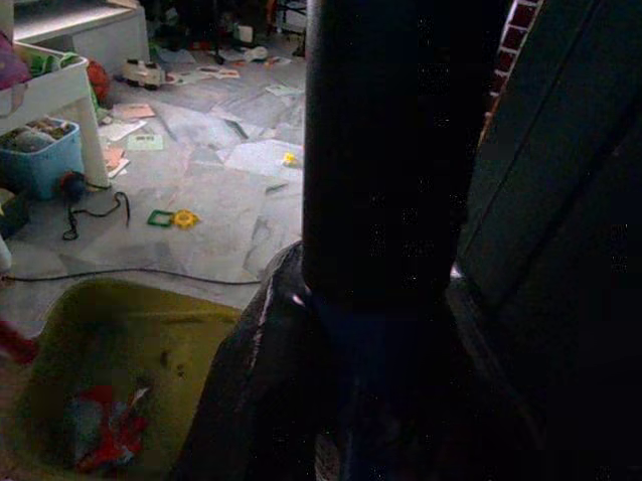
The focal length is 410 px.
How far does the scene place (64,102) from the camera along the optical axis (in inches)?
41.30

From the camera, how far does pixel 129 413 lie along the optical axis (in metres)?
0.57

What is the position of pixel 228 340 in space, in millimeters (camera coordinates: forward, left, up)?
(69, 16, -17)

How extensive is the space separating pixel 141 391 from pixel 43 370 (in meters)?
0.13

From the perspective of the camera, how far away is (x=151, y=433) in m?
0.57

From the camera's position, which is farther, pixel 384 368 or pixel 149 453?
pixel 149 453

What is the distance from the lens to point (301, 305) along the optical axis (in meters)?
0.07

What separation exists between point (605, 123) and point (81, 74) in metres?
1.20

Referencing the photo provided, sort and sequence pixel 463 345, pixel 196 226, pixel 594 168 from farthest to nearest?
pixel 196 226 → pixel 594 168 → pixel 463 345

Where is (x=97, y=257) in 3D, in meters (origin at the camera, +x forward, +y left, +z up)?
(1.075, 0.594, -0.044)

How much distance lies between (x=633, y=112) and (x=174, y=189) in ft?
4.13

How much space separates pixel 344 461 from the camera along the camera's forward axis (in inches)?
2.74

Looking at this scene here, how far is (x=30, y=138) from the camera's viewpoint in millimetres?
1165

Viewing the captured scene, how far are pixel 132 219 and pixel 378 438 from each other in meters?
1.28

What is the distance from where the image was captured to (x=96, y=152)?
122.3 centimetres

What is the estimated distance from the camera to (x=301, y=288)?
0.07m

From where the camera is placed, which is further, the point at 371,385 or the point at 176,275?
the point at 176,275

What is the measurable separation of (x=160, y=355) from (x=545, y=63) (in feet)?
2.05

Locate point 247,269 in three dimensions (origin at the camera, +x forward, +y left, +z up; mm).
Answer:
(1132, 206, -80)

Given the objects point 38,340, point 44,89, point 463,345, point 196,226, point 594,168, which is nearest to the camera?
point 463,345

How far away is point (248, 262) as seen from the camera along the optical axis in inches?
45.38

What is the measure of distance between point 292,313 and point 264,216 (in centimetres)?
126.6

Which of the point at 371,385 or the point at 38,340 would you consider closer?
the point at 371,385
